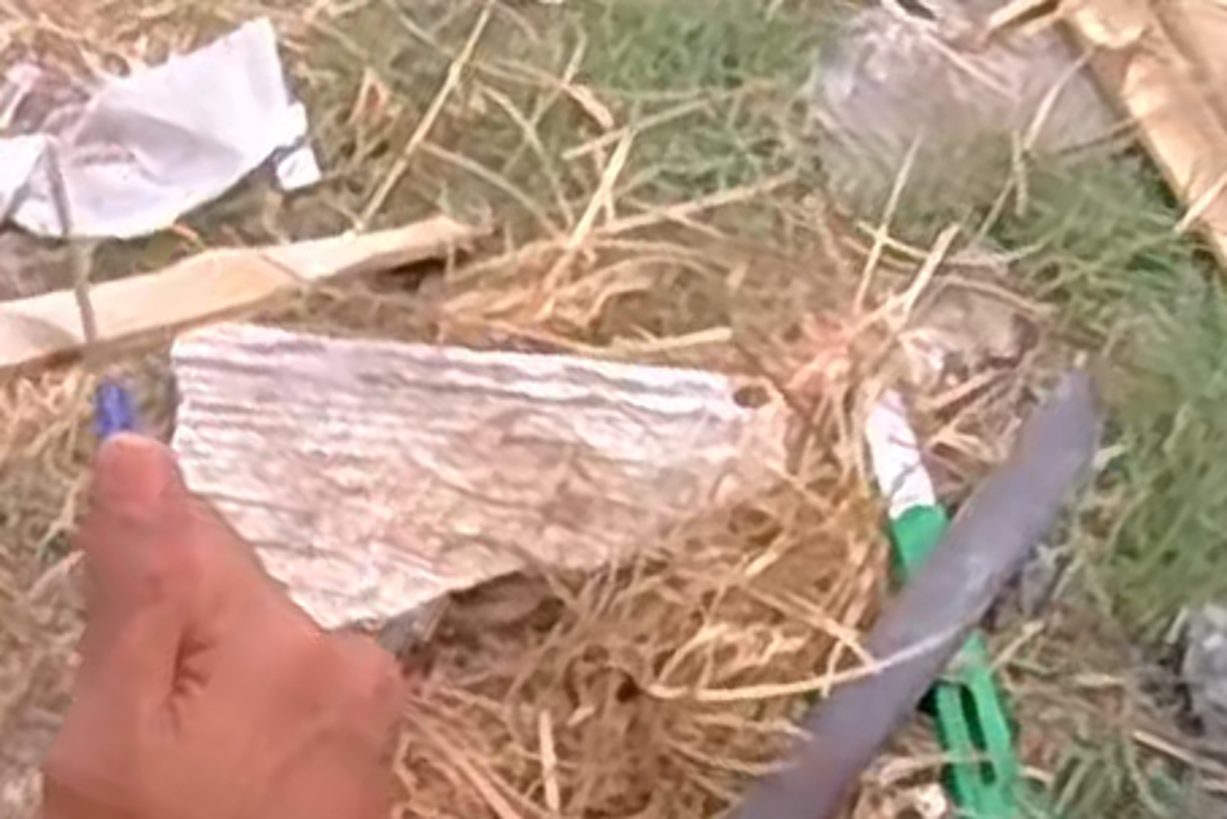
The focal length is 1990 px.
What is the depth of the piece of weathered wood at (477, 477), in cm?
71.4
